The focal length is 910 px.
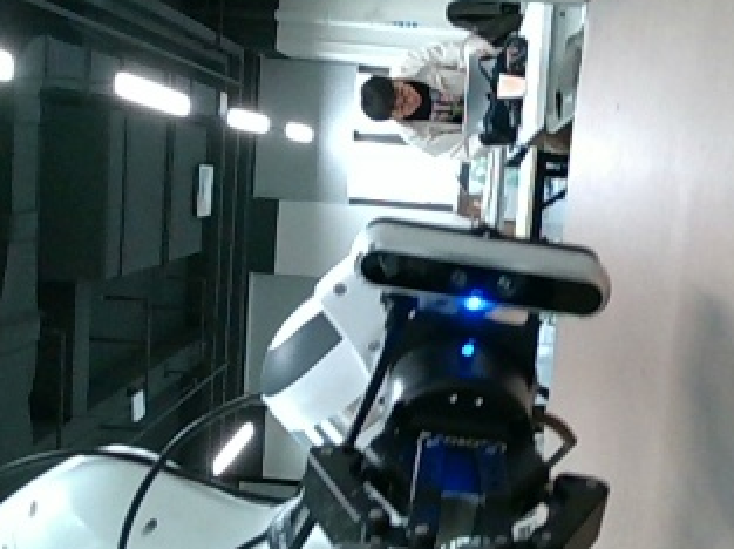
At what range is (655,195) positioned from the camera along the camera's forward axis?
30.26 inches

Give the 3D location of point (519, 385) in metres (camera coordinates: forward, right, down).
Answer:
(0.318, 0.054, 0.039)

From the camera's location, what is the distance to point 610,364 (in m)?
0.931

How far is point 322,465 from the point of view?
1.057 ft

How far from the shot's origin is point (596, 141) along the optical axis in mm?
1161

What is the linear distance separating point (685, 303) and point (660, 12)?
0.313m

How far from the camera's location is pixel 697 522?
22.44 inches

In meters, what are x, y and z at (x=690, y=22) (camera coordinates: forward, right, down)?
(0.688, 0.254, -0.199)

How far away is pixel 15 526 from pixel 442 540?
0.454 meters

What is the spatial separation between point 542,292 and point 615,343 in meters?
0.622

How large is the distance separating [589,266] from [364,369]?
0.392 ft

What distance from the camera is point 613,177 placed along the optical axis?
100.9cm

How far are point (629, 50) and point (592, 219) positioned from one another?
0.256 m

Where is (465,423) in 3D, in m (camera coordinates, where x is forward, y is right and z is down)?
(0.310, 0.034, 0.051)

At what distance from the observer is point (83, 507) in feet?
2.043

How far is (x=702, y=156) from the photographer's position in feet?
2.049

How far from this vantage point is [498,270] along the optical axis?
1.058 ft

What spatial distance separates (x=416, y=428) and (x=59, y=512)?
0.398 meters
